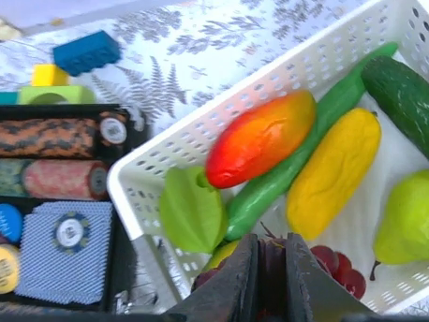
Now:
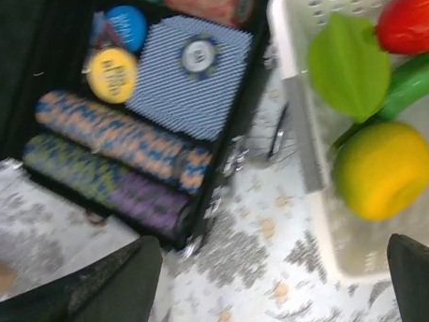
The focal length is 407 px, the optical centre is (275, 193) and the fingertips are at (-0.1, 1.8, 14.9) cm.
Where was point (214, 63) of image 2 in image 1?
[86, 234]
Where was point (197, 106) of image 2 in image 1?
[79, 275]
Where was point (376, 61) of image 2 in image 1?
[208, 201]
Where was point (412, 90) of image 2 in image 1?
[250, 211]
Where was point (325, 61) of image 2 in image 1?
[169, 212]
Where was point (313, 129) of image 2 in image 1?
[172, 270]
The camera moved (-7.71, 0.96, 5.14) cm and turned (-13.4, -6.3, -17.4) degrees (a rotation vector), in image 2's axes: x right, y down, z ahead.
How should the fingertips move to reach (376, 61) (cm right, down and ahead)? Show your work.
Same point in image 1: (208, 201)
Lens distortion: small
With the camera's turn undone = (208, 201) rotated by (13.4, 6.3, 17.4) degrees = (267, 92)
Parallax in x = 267 - 376 = -109 px
Pixels from centre = 267 - 275 = -8 px
Depth = (focal length * move right - pixels from centre * move ahead) / parallax = (407 * (-7.71) - (-8) * 5.14) / (-109) = (-3137.97 - (-41.12)) / (-109) = -3096.85 / (-109) = 28.4 cm
Right of the camera = (x - centre x) * depth / focal length = (376 - 275) * 28.4 / 407 = 7.0 cm
Down from the camera = (y - centre y) * depth / focal length = (61 - 193) * 28.4 / 407 = -9.2 cm
From the fingertips = (right, down, depth) - fingertips = (7.0, -9.2, 28.4) - (-0.1, 1.8, 14.9) = (7.1, -11.0, 13.5) cm
Would the fingertips close on that exact spot? no
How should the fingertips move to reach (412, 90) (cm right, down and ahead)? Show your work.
Same point in image 1: (250, 211)
Lens distortion: small
With the camera's turn undone = (250, 211) rotated by (13.4, 6.3, 17.4) degrees = (305, 115)
Parallax in x = 305 - 412 = -107 px
Pixels from centre = 305 - 275 = 30 px
Depth = (focal length * move right - pixels from centre * move ahead) / parallax = (407 * (-7.71) - 30 * 5.14) / (-107) = (-3137.97 - 154.2) / (-107) = -3292.17 / (-107) = 30.8 cm
Right of the camera = (x - centre x) * depth / focal length = (412 - 275) * 30.8 / 407 = 10.4 cm
Down from the camera = (y - centre y) * depth / focal length = (90 - 193) * 30.8 / 407 = -7.8 cm
From the fingertips = (right, down, depth) - fingertips = (10.4, -7.8, 30.8) - (-0.1, 1.8, 14.9) = (10.5, -9.6, 15.9) cm
Would the fingertips close on that exact spot? no
